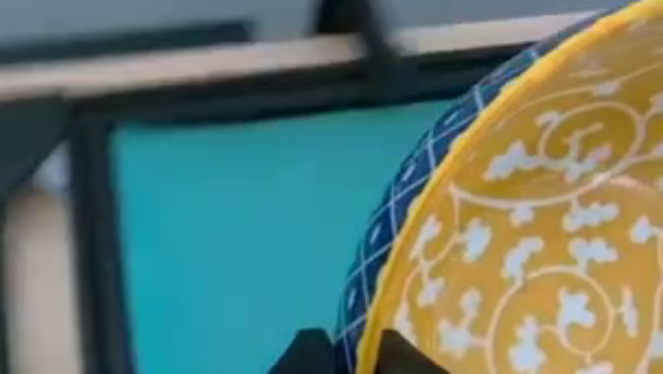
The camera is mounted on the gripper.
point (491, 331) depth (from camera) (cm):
13.0
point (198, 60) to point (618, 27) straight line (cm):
27.7
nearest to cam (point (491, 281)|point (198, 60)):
point (491, 281)
